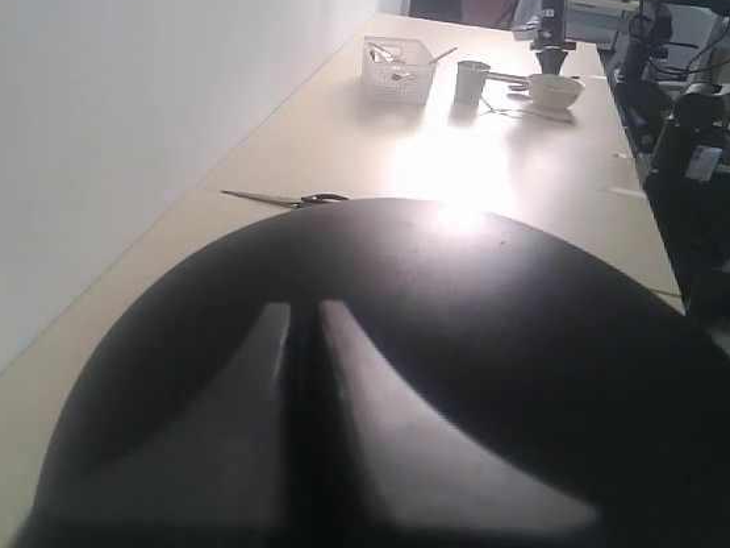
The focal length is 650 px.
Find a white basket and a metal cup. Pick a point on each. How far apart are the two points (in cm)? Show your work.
White basket: pixel (400, 66), depth ~ 121.8 cm
Metal cup: pixel (472, 79), depth ~ 124.2 cm
Difference in the image plane ~ 14.3 cm
Depth difference = 124.2 - 121.8 = 2.4 cm
Straight-line distance = sqrt(difference in the image plane**2 + depth difference**2) = sqrt(14.3**2 + 2.4**2) = 14.5 cm
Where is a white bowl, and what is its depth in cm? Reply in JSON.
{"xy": [551, 91], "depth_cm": 124.0}
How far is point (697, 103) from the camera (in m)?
0.986
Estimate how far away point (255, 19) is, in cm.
96.1
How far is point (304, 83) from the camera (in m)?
1.301
